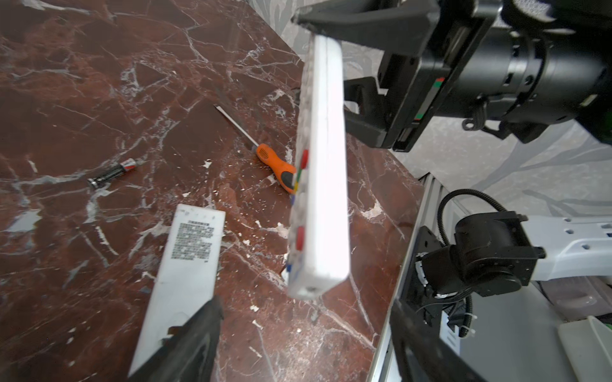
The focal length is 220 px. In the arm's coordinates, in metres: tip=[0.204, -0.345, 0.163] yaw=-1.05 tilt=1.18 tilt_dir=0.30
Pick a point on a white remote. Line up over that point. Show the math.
White remote: at (323, 165)
Where the gripper would land: (226, 345)
Offset right in the image ≈ -0.015 m, ignoring height (the point only appears right of the landing spot because of the viewpoint)
Offset up in the image ≈ 0.038 m
Image right, in the arm's axes = (cos(yaw), sin(yaw)) = (cos(-1.05), sin(-1.05)) = (0.498, -0.867)
Image up, in the arm's axes = (-sin(yaw), cos(yaw)) = (0.867, 0.498)
Move = offset right × image right + offset up × image up = -0.015 × (0.498, -0.867) + 0.038 × (0.867, 0.498) = (0.025, 0.032) m
New position = tip + move = (0.204, -0.345) + (0.025, 0.032) = (0.229, -0.313) m
Length of the move = √(0.025² + 0.032²) = 0.041 m
Lined up before moving (within 0.02 m)? 0.041 ≥ 0.02, so no
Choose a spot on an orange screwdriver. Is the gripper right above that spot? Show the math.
Orange screwdriver: at (276, 166)
Where the gripper would land: (226, 345)
Offset right in the image ≈ 0.024 m
Offset up in the image ≈ 0.202 m
Image right, in the arm's axes = (cos(yaw), sin(yaw)) = (cos(-1.05), sin(-1.05)) = (0.498, -0.867)
Image up, in the arm's axes = (-sin(yaw), cos(yaw)) = (0.867, 0.498)
Move = offset right × image right + offset up × image up = 0.024 × (0.498, -0.867) + 0.202 × (0.867, 0.498) = (0.187, 0.080) m
New position = tip + move = (0.204, -0.345) + (0.187, 0.080) = (0.391, -0.265) m
Length of the move = √(0.187² + 0.080²) = 0.203 m
Lined up (within 0.02 m)? 0.203 ≥ 0.02, so no
